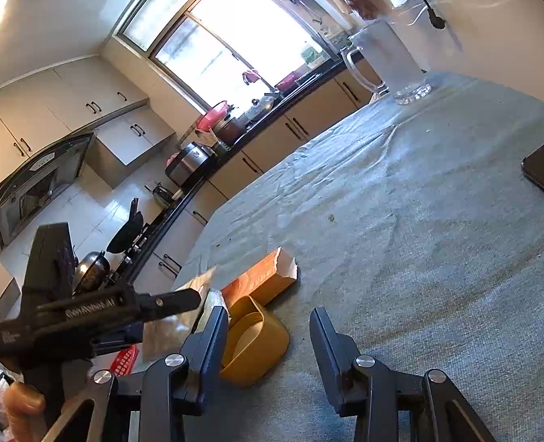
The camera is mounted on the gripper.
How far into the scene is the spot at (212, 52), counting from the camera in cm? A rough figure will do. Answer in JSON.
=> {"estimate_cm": 173}
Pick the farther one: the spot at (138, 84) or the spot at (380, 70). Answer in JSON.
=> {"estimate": "spot at (138, 84)"}
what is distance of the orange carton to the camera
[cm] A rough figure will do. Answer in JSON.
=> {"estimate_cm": 22}
